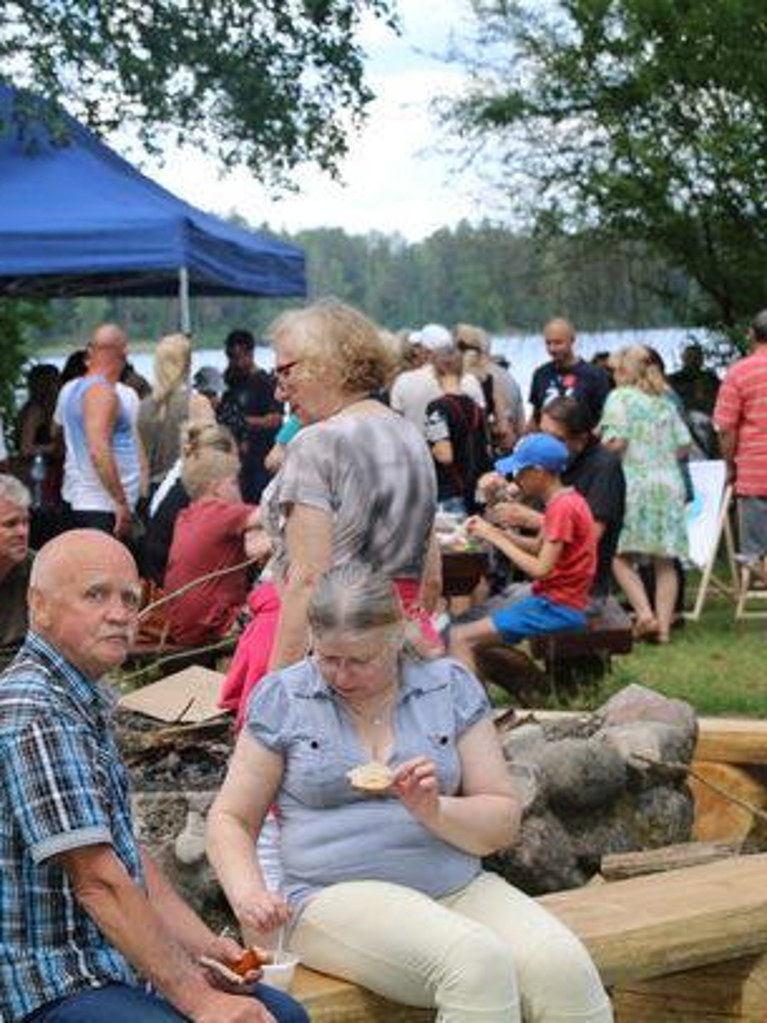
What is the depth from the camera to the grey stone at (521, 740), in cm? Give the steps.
Edges: (501, 741), (545, 741)
Actual size parallel to the image plane ≈ 12.1 cm
Apparent size = 545 - 501 = 44 px
Focal length ≈ 2380 px
Depth = focal length × actual size / apparent size = 2380 × 12.1 / 44 = 654.5 cm
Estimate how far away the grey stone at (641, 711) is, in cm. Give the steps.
Edges: (597, 709), (697, 720)
Actual size parallel to the image plane ≈ 30.0 cm
Apparent size = √((697 - 597)² + (720 - 709)²) = 101 px
Depth = focal length × actual size / apparent size = 2380 × 30.0 / 101 = 706.9 cm
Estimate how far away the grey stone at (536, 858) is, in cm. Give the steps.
Edges: (523, 822), (588, 881)
Actual size parallel to the image plane ≈ 22.9 cm
Apparent size = √((588 - 523)² + (881 - 822)²) = 88 px
Depth = focal length × actual size / apparent size = 2380 × 22.9 / 88 = 619.3 cm
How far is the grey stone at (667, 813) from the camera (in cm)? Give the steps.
Edges: (663, 785), (663, 847)
Actual size parallel to the image plane ≈ 17.3 cm
Apparent size = 847 - 785 = 62 px
Depth = focal length × actual size / apparent size = 2380 × 17.3 / 62 = 664.1 cm
